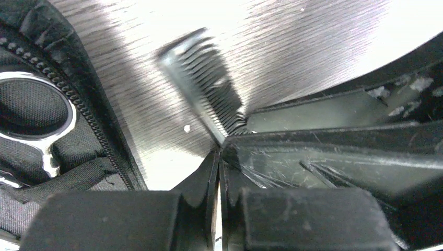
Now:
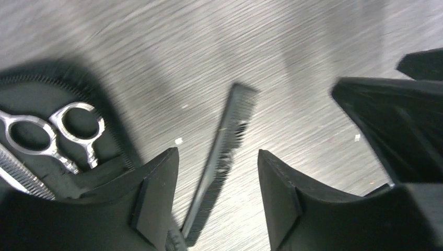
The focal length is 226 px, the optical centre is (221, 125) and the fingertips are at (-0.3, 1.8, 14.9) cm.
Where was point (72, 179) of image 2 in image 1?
[10, 194]
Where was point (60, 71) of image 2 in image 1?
out of view
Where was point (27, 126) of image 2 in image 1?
out of view
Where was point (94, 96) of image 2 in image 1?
[59, 58]
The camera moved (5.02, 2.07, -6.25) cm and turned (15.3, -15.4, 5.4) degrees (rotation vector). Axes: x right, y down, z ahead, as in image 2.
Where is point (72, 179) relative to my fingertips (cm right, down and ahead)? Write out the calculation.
Match in image 1: (10, 194)
Lens distortion: small
Corrected for the turn = (10, 194) rotated by (-15.3, 15.4, -5.4) degrees = (94, 263)
Parallax in y = 263 - 179 = 84 px
Pixels from centre = 263 - 125 = 138 px
Depth = (focal length × move down - pixels from centre × move ahead) / parallax = (226 × 2.07 - 138 × (-6.25)) / 84 = (467.82 - (-862.5)) / 84 = 1330.32 / 84 = 15.8 cm
Right of the camera ≈ -10.6 cm
Down from the camera ≈ 3.8 cm
From the fingertips = (right, down, depth) - fingertips = (-10.6, 3.8, 15.8) - (-0.3, 1.8, 14.9) = (-10.3, 2.0, 0.9) cm
Is that point where the fingertips would close? no
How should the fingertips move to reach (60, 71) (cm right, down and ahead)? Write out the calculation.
Match in image 1: out of view, so can't triangulate
Depth by eye ≈ 13.1 cm
Right of the camera = (x - centre x) × depth / focal length = (60 - 221) × 13.1 / 226 = -9.3 cm
Down from the camera = (y - centre y) × depth / focal length = (71 - 125) × 13.1 / 226 = -3.1 cm
From the fingertips = (right, down, depth) - fingertips = (-9.3, -3.1, 13.1) - (-0.3, 1.8, 14.9) = (-9.0, -4.9, -1.8) cm
Is that point where the fingertips would close? no
